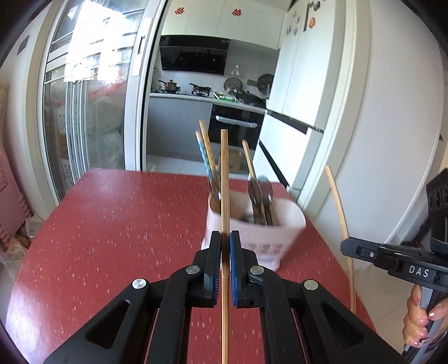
depth to the oven near (238, 125): 72 inches
the white utensil holder near (283, 233) depth: 10 inches
farther from camera (the red speckled table near (112, 224) vs point (132, 207)): point (132, 207)
the bamboo chopstick near (224, 182) depth: 5 inches
point (328, 162) or point (209, 52) in front: point (328, 162)
